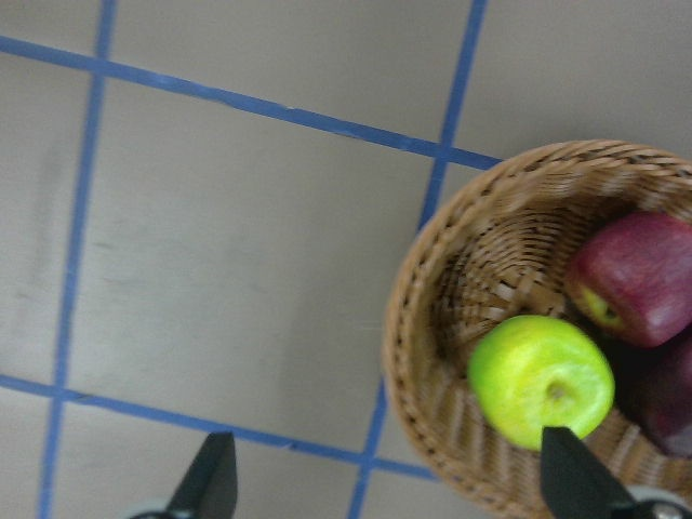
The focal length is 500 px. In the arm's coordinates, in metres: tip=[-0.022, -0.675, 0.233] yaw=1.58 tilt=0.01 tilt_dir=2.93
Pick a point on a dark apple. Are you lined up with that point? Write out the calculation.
Dark apple: at (628, 278)
Spot straight below the gripper: (364, 303)
Gap right in the picture ≈ 0.167 m
Gap up in the picture ≈ 0.025 m
Picture right, in the arm's axes = (cos(yaw), sin(yaw)) = (cos(1.58), sin(1.58)) = (-0.009, 1.000)
Picture up, in the arm's axes = (-sin(yaw), cos(yaw)) = (-1.000, -0.009)
Move = gap right × picture right + gap up × picture up = 0.167 × (-0.009, 1.000) + 0.025 × (-1.000, -0.009) = (-0.027, 0.167) m
New position = tip + move = (-0.022, -0.675) + (-0.027, 0.167) = (-0.049, -0.508) m
Length of the move = √((-0.027)² + 0.167²) = 0.169 m
Lined up (within 0.02 m)? 0.169 ≥ 0.02, so no
